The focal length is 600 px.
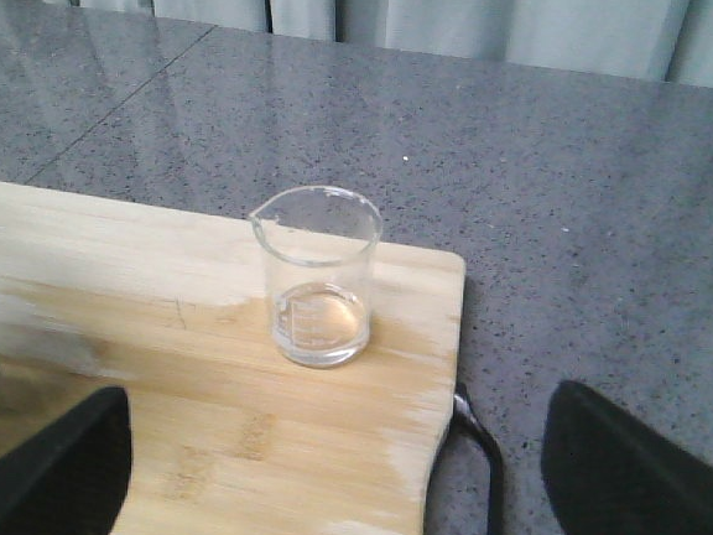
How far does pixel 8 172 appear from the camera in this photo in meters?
0.385

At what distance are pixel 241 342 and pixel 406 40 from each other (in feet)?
1.316

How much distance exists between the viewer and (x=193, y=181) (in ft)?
1.270

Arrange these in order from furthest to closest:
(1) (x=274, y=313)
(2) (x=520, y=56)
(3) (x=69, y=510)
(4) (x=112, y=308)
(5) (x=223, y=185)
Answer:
1. (2) (x=520, y=56)
2. (5) (x=223, y=185)
3. (4) (x=112, y=308)
4. (1) (x=274, y=313)
5. (3) (x=69, y=510)

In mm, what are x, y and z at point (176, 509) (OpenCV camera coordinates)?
(-60, 81, 204)

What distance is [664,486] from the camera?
0.082 metres

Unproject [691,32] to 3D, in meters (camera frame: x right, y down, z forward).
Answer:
(0.281, -0.197, 0.515)

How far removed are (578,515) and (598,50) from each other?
51.8 cm

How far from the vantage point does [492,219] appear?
36.8 centimetres

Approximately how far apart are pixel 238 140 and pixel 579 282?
24.8cm

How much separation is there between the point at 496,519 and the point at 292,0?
50.0cm

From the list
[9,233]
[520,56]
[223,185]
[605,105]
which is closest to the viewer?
[9,233]

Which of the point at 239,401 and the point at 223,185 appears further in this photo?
the point at 223,185

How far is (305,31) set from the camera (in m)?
0.581

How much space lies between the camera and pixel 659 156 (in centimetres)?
43.5

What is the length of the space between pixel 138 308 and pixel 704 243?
0.316 metres

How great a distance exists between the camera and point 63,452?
0.285 feet

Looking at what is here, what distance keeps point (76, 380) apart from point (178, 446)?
0.055m

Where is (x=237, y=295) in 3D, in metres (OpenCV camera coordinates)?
(-0.056, 0.013, 0.283)

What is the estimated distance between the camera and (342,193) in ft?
0.811

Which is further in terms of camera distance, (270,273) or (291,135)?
(291,135)

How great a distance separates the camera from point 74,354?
0.253 meters

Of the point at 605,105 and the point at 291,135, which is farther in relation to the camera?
the point at 605,105
